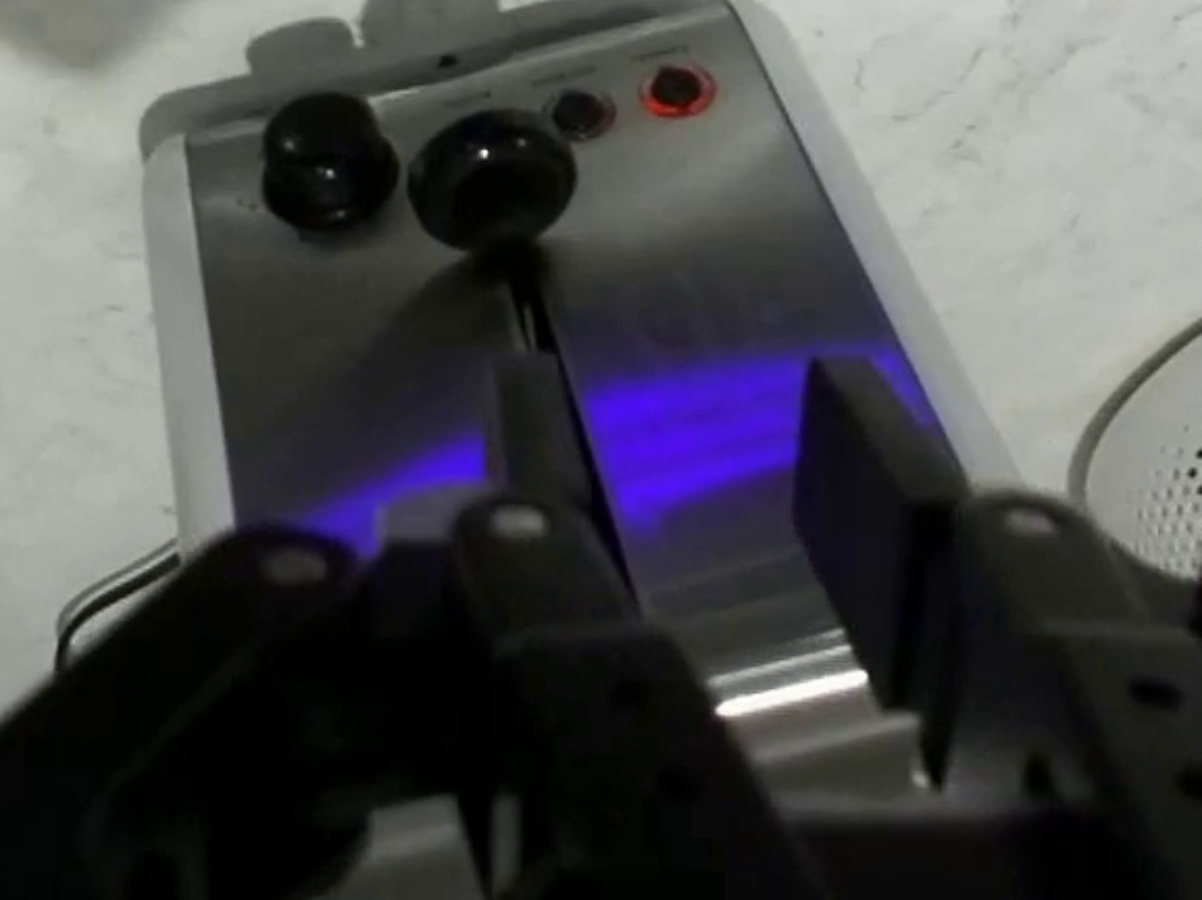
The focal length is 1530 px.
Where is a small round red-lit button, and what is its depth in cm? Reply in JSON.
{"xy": [673, 92], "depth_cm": 33.8}
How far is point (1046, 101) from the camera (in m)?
0.44
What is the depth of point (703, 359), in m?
0.30
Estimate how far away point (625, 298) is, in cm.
30.5
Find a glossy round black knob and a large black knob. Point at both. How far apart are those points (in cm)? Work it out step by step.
Glossy round black knob: pixel (498, 165), depth ≈ 29.3 cm
Large black knob: pixel (332, 165), depth ≈ 31.6 cm
Gap across the image ≈ 3.3 cm
Depth gap = 31.6 − 29.3 = 2.3 cm
Straight-line distance = √(gap across the image² + depth gap²) = √(3.3² + 2.3²) = 4.0 cm
